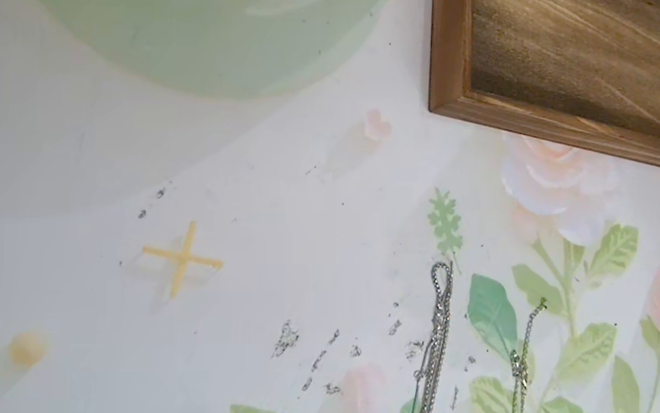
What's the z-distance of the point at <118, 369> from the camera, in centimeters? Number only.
27
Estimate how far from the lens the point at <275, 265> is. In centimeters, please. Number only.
29
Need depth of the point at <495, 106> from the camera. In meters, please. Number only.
0.31
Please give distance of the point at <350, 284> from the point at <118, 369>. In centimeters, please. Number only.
11
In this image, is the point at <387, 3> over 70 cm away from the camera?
No
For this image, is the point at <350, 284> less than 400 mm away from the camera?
Yes
